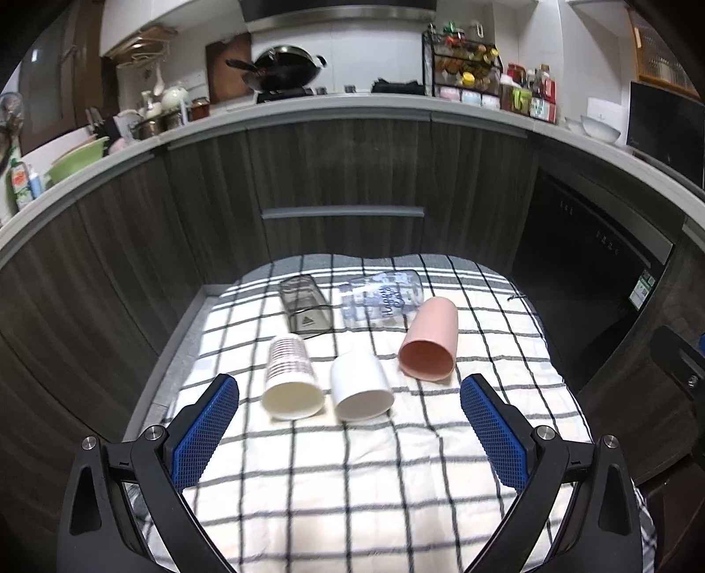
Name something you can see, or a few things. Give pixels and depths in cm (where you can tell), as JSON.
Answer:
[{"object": "checked cloth", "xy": [353, 476], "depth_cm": 24.6}, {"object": "dark clear cup", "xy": [306, 309]}, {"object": "pink cup", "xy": [430, 340], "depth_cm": 30.2}, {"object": "ribbed cream cup", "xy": [290, 379], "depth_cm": 26.9}, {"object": "clear printed cup", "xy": [381, 298]}, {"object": "white cup", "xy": [361, 386], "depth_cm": 26.8}]

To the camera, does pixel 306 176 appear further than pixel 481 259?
No

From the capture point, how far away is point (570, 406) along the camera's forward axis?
27.2 centimetres

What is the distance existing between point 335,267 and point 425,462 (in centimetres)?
39.6

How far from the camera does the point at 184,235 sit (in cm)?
100.2

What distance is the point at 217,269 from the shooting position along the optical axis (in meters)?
1.118

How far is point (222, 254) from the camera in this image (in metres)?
1.064

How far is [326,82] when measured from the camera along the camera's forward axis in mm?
1021

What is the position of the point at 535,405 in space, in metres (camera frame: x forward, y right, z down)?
(0.288, 0.255, 0.147)

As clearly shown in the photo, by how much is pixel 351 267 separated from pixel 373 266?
0.146 feet

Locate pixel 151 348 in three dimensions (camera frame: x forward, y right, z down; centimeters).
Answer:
(80.1, -74.3, 18.6)

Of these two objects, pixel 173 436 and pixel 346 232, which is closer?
pixel 173 436

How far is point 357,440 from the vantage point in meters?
0.281

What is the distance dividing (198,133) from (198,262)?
23.36 inches

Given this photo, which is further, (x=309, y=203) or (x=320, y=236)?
(x=320, y=236)

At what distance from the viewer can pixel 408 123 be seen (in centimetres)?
70.2

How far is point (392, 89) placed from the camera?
0.776 metres

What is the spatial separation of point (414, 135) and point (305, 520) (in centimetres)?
94.3
